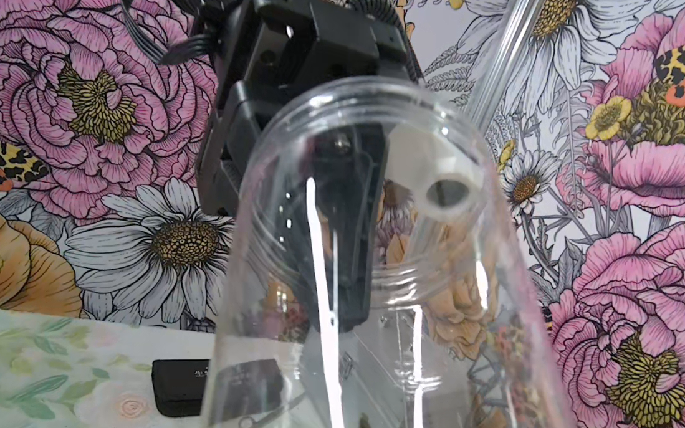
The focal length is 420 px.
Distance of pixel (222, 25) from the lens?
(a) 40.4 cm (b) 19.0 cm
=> b
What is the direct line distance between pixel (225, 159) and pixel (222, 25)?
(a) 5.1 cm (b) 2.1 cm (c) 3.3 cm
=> a
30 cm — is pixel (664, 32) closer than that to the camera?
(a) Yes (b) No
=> b
